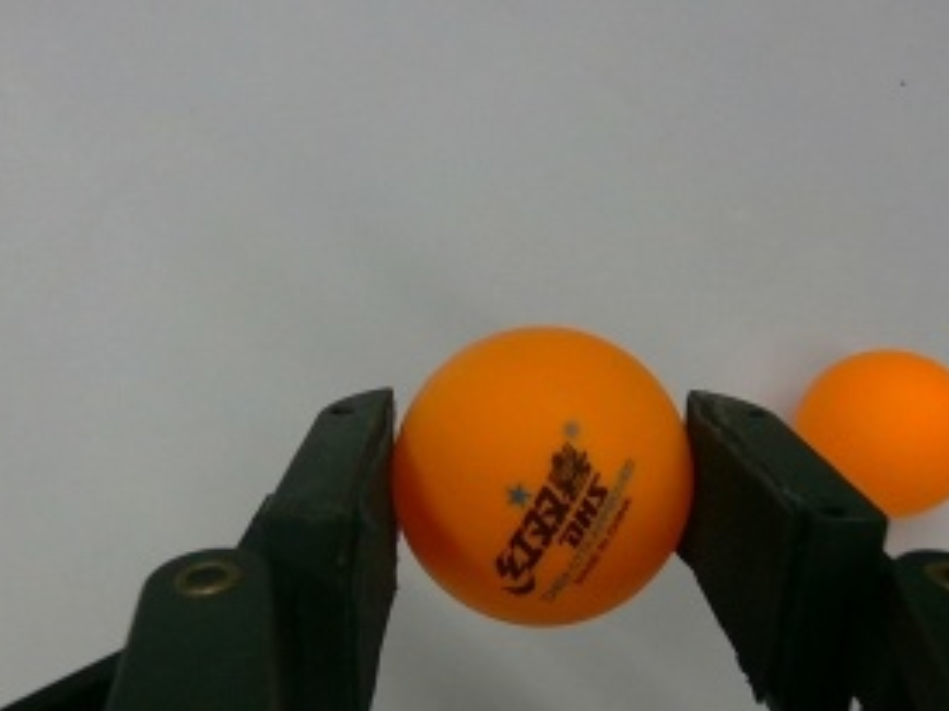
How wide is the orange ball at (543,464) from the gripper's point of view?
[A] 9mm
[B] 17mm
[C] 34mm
C
